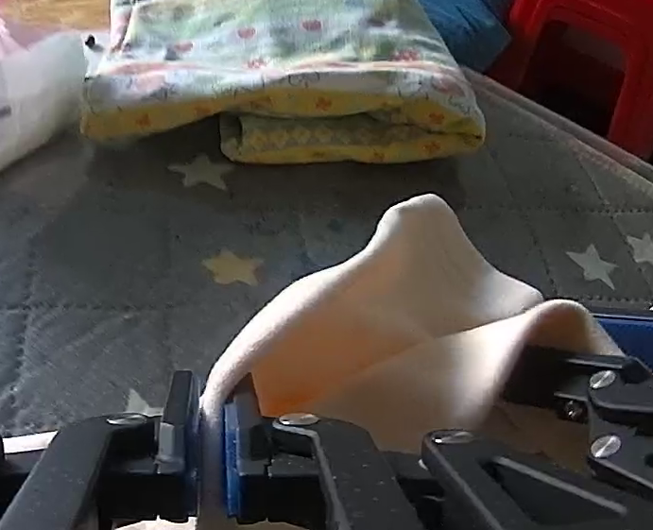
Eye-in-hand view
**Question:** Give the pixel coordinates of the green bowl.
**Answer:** I don't see a green bowl.

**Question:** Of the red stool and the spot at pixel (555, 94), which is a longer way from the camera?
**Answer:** Probably the spot at pixel (555, 94).

